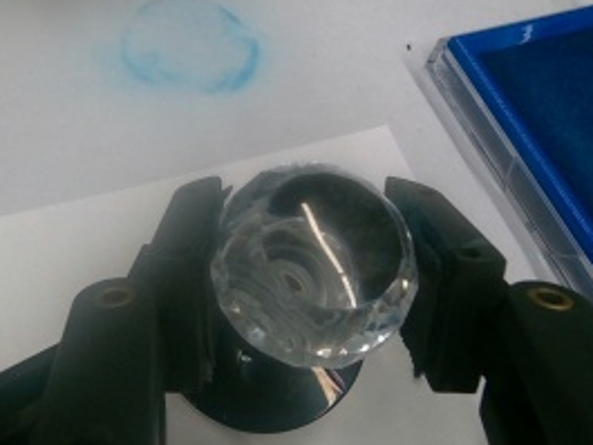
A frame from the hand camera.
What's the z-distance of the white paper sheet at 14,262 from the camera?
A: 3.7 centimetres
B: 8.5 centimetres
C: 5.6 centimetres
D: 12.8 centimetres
D
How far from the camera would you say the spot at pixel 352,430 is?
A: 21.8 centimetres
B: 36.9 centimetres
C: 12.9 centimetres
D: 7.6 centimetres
C
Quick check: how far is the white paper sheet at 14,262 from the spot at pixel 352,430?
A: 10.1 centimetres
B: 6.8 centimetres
A
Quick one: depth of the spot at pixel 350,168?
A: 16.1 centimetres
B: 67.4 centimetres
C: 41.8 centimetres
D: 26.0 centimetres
A
